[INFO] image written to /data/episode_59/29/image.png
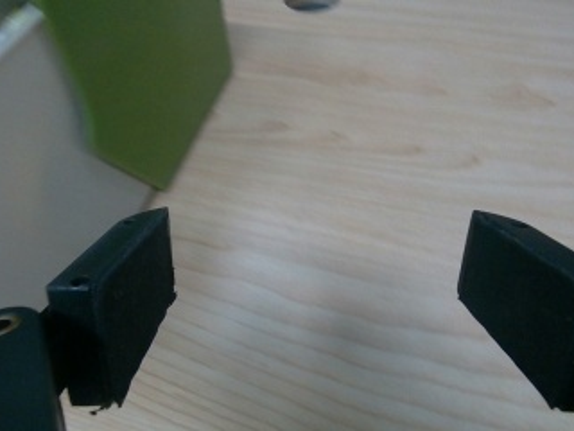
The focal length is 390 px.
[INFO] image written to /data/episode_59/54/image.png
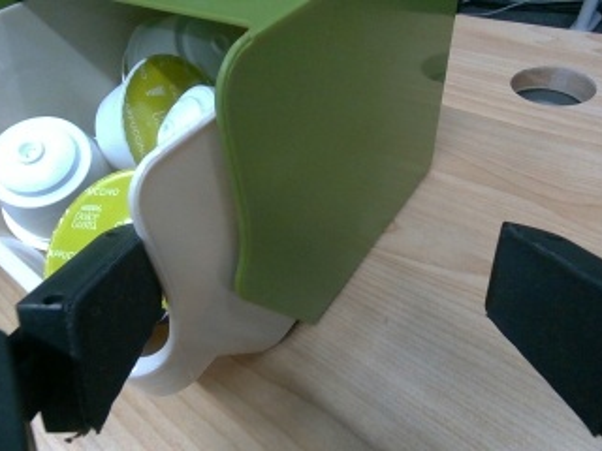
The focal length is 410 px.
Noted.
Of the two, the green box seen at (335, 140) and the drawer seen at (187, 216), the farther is the green box.
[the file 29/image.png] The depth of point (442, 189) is 8.7 inches.
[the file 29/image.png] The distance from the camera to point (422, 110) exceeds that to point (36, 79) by 5.1 inches.
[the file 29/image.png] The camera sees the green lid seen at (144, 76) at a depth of 7.1 inches.
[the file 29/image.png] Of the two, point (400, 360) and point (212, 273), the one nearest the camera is point (400, 360).
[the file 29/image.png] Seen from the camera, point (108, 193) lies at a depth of 7.1 inches.
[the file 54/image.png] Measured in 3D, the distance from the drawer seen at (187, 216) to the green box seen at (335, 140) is 2.4 inches.
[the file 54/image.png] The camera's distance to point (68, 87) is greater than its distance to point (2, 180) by 1.1 inches.
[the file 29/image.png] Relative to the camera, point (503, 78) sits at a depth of 10.7 inches.
